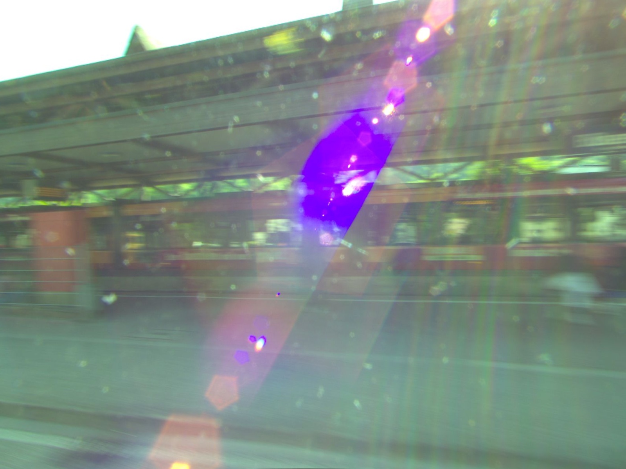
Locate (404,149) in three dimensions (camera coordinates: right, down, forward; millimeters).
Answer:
(1907, -1694, 8091)

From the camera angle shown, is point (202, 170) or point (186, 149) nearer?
point (186, 149)

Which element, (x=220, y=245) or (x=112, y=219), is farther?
(x=112, y=219)

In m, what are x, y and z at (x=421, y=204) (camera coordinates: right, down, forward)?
(3.98, -1.04, 14.21)

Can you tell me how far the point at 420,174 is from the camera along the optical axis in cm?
1966

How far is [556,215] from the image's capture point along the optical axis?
13202mm

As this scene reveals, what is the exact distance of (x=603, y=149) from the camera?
5.85 meters

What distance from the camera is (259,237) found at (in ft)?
59.3

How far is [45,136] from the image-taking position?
653 centimetres

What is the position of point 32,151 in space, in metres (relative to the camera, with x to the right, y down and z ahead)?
(-4.95, -1.42, 6.67)

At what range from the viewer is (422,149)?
26.3 feet

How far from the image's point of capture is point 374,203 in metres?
14.7

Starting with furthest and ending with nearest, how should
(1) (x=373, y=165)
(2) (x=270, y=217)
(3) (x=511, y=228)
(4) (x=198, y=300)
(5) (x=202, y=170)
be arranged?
(1) (x=373, y=165) → (2) (x=270, y=217) → (3) (x=511, y=228) → (5) (x=202, y=170) → (4) (x=198, y=300)

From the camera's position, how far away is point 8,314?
7.09 metres

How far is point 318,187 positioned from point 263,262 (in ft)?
30.0

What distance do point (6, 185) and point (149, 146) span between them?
768cm

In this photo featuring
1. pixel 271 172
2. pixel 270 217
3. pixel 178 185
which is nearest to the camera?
pixel 270 217

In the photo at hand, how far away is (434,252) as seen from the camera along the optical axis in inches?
556

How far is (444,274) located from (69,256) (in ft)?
34.3

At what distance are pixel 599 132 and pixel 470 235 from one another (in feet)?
27.0

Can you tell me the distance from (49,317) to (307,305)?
15.5 feet

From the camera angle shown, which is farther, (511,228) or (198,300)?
(511,228)

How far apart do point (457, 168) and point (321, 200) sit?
1408cm
